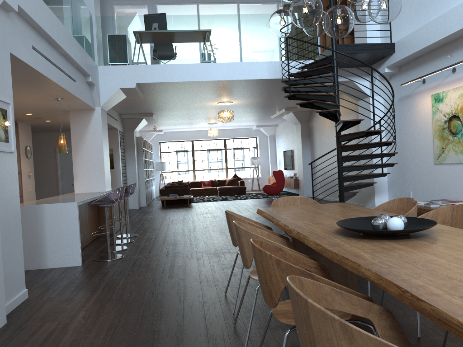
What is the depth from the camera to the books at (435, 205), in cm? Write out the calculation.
Edges: (424, 205), (446, 203)
True span across the view ≈ 34.6 cm
Apparent span = √((446 - 424)² + (205 - 203)²) = 22 px
Focal length ≈ 400 px
Distance = focal length × true span / apparent span = 400 × 34.6 / 22 = 629.1 cm
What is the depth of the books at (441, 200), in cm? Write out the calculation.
Edges: (430, 201), (452, 200)
True span across the view ≈ 34.9 cm
Apparent span = √((452 - 430)² + (201 - 200)²) = 22 px
Distance = focal length × true span / apparent span = 400 × 34.9 / 22 = 634.5 cm
